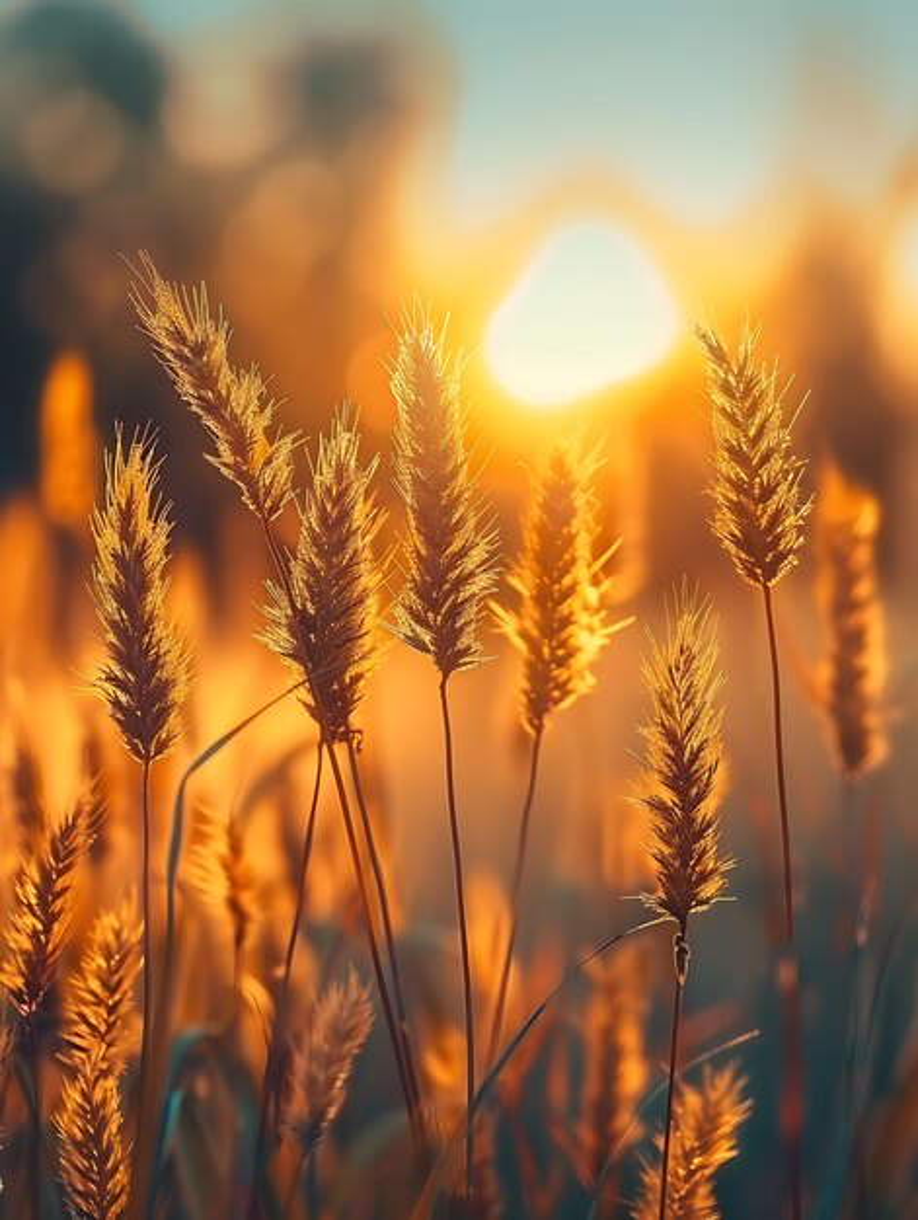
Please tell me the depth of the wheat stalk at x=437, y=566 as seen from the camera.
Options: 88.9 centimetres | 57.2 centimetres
57.2 centimetres
